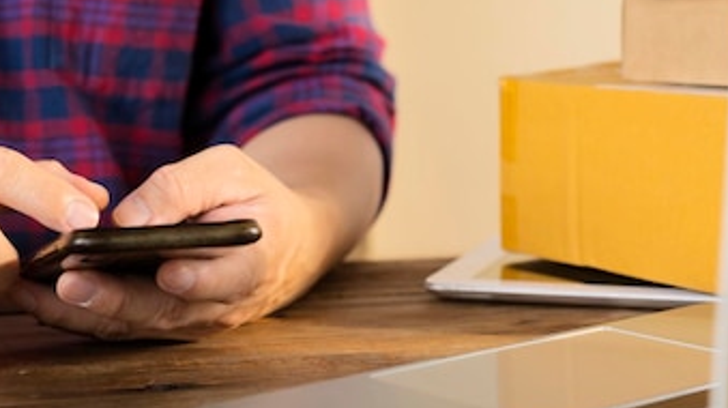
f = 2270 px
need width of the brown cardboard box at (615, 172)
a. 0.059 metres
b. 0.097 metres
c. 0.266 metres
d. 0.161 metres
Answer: d
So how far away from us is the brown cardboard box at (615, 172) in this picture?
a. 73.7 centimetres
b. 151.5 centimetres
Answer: b
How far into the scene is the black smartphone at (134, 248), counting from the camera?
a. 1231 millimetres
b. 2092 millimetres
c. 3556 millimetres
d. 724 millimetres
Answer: a
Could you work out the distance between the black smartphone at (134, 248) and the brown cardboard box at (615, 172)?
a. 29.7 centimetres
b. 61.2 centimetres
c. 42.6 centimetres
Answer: c
